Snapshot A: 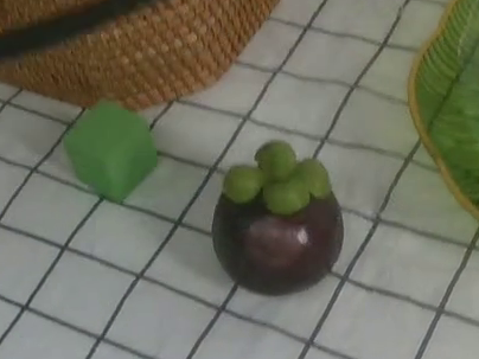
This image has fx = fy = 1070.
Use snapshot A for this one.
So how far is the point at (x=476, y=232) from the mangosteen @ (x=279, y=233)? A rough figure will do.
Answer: 10cm
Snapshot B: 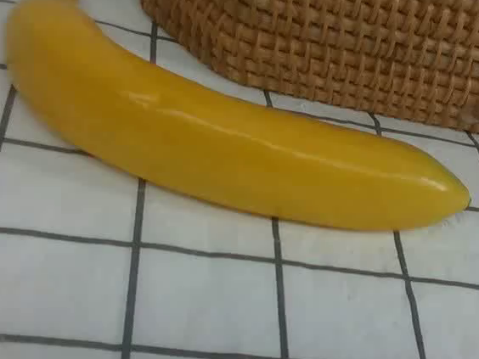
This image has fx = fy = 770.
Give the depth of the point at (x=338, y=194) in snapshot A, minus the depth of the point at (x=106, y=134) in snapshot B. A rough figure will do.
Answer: 31cm
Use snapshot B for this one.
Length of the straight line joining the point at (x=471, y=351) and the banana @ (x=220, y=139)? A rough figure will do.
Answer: 11cm
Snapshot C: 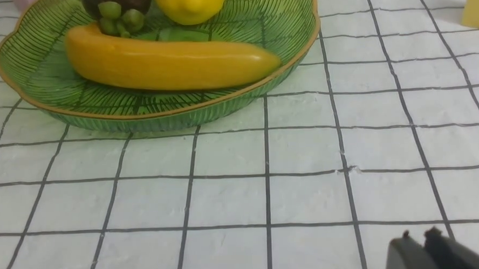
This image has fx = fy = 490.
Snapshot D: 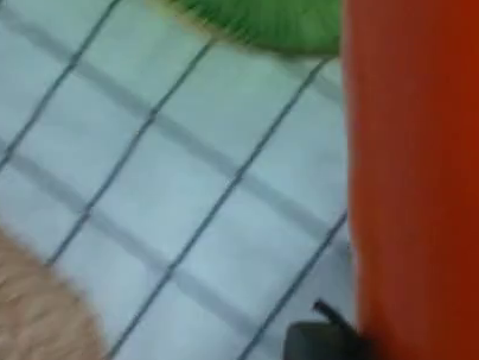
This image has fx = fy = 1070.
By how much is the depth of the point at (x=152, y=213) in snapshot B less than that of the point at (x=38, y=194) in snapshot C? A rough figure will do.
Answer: 5cm
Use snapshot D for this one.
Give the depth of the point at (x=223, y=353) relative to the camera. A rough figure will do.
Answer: 40cm
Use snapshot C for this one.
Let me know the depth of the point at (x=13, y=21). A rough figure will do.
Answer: 49cm
